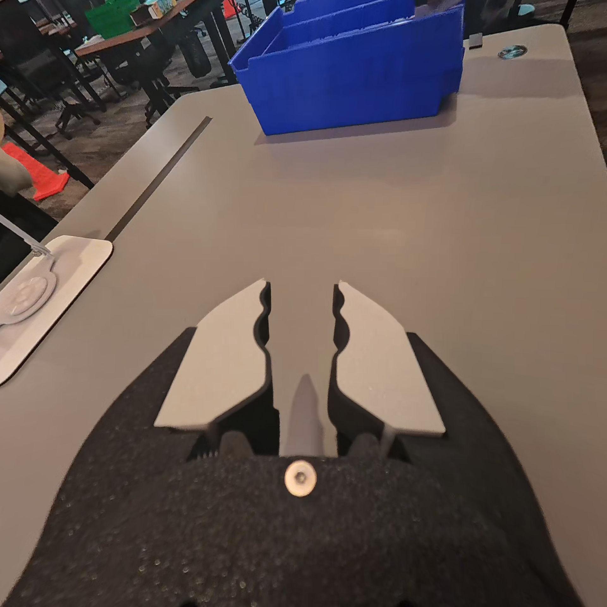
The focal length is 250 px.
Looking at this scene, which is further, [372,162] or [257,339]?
[372,162]

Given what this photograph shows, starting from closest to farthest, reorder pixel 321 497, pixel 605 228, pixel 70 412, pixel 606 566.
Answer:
pixel 321 497
pixel 606 566
pixel 605 228
pixel 70 412

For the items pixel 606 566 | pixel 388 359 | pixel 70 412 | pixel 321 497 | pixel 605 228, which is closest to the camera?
pixel 321 497

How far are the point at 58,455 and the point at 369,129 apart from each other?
20.42 inches

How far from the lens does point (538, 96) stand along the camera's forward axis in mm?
312

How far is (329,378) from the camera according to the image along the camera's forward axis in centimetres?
20.5

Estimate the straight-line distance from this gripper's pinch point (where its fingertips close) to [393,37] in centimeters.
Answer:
32.9

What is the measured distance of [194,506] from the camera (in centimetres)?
4.5

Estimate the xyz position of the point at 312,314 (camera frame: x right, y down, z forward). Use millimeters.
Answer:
(8, 11, 238)

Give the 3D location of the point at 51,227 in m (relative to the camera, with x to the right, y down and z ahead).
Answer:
(-0.965, -0.291, 0.974)

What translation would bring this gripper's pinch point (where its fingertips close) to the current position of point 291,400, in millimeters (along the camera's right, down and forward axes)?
(-9, 87, 61)

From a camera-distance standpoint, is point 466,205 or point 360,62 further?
point 360,62

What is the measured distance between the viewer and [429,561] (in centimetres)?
4.0

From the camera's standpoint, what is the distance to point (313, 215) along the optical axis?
0.31 meters

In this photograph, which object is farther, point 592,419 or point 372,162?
point 372,162

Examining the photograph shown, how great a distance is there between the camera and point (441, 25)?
0.863 ft

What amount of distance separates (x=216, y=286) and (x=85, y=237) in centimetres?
30.1

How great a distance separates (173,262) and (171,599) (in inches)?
13.38

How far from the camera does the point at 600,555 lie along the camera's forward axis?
0.420ft

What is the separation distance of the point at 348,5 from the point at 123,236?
0.51 meters

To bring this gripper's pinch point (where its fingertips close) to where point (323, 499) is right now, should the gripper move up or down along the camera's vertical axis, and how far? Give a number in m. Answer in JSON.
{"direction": "down", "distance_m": 0.046}

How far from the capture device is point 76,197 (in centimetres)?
227.9

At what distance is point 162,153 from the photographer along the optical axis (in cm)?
50.3

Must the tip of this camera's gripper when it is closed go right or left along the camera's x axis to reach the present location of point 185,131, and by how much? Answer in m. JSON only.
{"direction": "left", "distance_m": 0.244}

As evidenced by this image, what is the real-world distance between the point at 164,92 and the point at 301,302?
3.29 meters

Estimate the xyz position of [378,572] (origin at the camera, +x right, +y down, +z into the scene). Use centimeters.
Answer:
(1.2, 4.1, 3.9)

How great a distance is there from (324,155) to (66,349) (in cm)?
41.0
